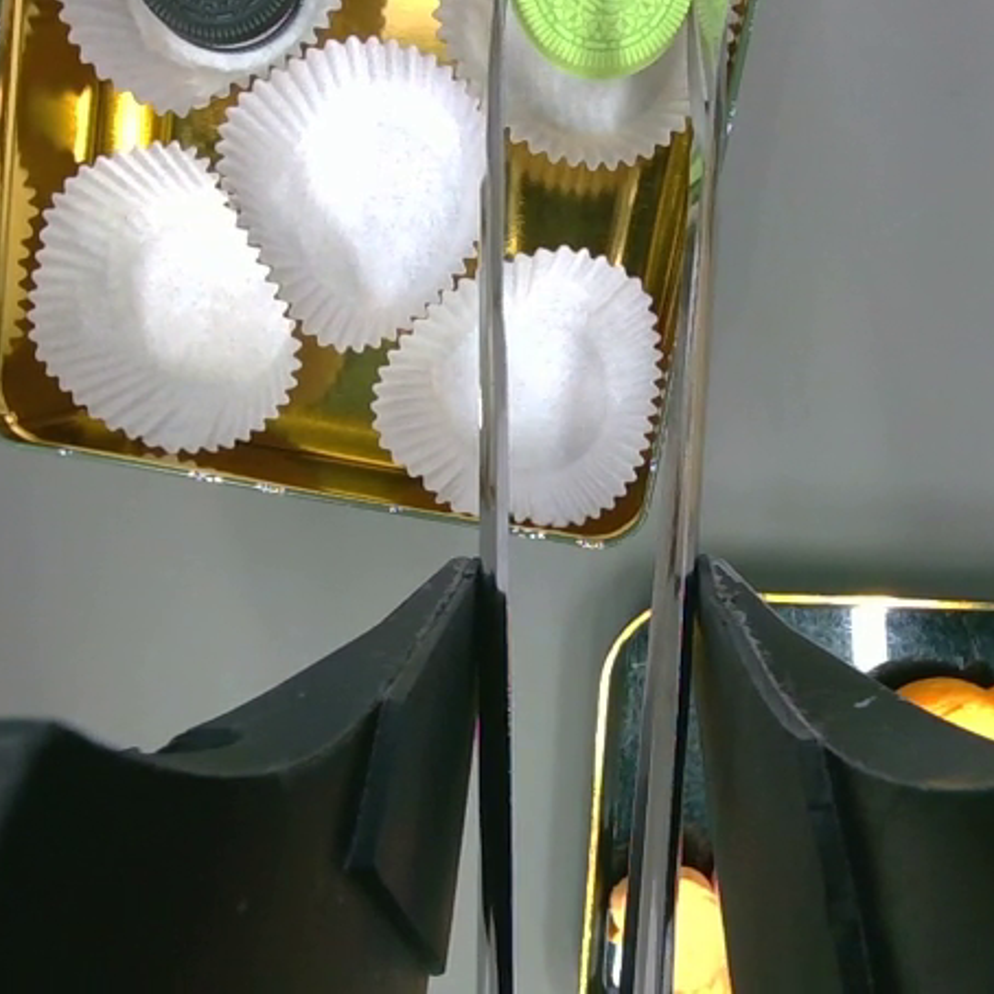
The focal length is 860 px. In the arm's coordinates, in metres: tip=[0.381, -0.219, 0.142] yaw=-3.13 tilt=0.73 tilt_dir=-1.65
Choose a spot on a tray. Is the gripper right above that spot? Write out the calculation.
Tray: pixel (55, 117)
Going straight down, the gripper lands at: (567, 496)
Offset right in the image: about -0.128 m
Offset up in the image: about 0.099 m
Image right, in the arm's axes = (cos(yaw), sin(yaw)) = (cos(-3.13), sin(-3.13)) = (-1.000, -0.012)
Image up, in the arm's axes = (-sin(yaw), cos(yaw)) = (0.012, -1.000)
Move = offset right * image right + offset up * image up = -0.128 * (-1.000, -0.012) + 0.099 * (0.012, -1.000) = (0.129, -0.097) m
Target = tip + move = (0.381, -0.219) + (0.129, -0.097) = (0.510, -0.316) m
Distance to move = sqrt(0.129^2 + (-0.097)^2) = 0.161 m
Lined up (within 0.02 m)? 0.161 >= 0.02, so no
